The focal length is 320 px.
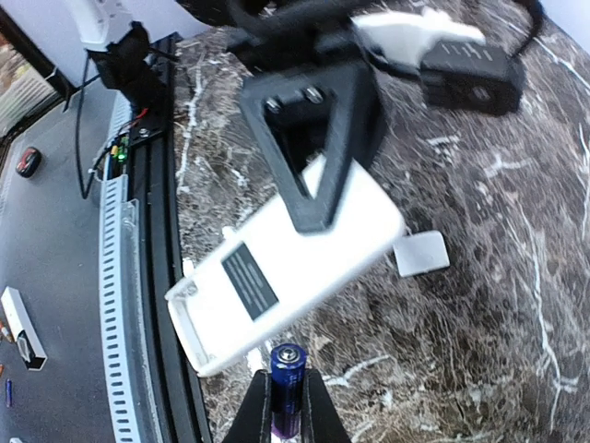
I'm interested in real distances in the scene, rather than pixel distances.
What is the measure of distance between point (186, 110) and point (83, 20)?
203 mm

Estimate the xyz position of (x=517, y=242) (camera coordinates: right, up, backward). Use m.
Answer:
(0.227, -0.020, -0.253)

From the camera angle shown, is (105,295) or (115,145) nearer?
(105,295)

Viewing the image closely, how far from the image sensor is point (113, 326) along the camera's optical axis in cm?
31.8

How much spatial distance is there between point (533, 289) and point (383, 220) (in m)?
0.231

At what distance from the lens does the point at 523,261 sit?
24.5cm

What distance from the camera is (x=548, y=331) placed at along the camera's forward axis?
0.696ft

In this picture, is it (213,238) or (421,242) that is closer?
(421,242)

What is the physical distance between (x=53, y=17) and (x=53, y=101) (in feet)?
0.762

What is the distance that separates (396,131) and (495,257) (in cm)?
17.5

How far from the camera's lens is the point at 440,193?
0.964 ft

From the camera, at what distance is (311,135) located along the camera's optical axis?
0.532 ft

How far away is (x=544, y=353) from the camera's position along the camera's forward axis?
0.206m

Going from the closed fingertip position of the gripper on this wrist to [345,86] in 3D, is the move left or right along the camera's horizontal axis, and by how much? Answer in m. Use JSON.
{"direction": "right", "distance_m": 0.025}

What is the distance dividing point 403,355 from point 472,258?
111 mm

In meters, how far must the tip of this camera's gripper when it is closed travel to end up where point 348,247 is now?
0.060

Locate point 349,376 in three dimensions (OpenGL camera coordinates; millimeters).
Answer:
(55, -133, -248)

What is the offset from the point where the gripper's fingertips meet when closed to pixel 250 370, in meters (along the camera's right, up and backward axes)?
(-0.034, -0.086, -0.177)

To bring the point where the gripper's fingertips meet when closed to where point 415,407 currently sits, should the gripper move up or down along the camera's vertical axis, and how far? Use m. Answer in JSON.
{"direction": "down", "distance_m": 0.106}

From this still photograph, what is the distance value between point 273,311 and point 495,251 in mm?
239

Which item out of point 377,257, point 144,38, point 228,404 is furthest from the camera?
point 144,38

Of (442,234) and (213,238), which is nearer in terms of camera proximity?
(442,234)

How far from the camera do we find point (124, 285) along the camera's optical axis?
1.104 feet

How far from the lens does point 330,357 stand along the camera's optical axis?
0.259 m

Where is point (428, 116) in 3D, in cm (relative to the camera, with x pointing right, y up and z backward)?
(16.7, 12.4, -33.3)

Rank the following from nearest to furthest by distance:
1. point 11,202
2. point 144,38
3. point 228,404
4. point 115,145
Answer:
point 228,404, point 144,38, point 115,145, point 11,202

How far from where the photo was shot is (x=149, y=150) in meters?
0.426
